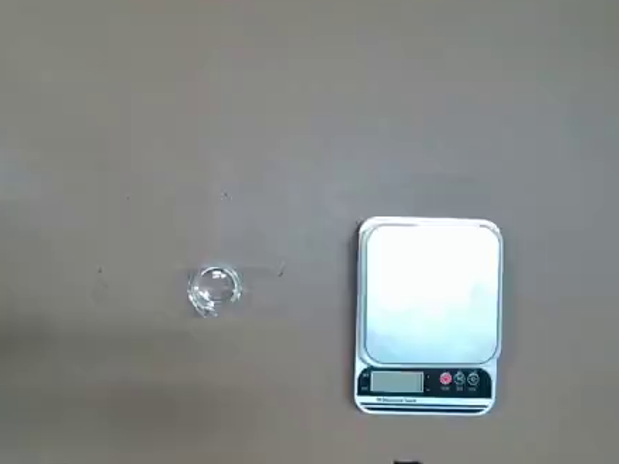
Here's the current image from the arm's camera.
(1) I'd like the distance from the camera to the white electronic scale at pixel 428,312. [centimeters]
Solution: 55.2 centimeters
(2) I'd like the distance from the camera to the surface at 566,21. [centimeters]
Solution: 60.9 centimeters
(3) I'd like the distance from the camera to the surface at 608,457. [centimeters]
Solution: 59.0 centimeters
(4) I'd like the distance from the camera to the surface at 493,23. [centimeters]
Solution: 60.2 centimeters
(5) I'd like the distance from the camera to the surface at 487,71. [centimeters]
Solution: 59.9 centimeters
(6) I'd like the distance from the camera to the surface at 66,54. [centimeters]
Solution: 56.1 centimeters
